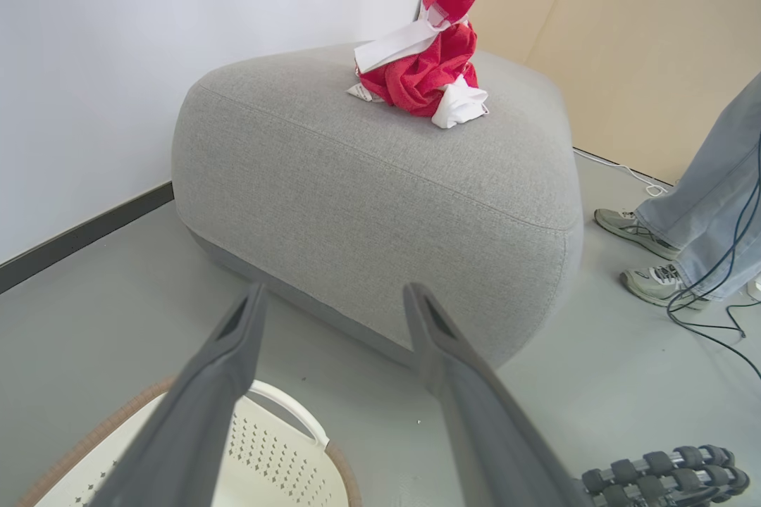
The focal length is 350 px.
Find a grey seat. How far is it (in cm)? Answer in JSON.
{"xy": [378, 183], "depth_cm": 36.3}
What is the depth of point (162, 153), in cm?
67.6
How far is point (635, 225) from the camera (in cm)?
102.3
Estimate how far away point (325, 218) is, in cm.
39.4
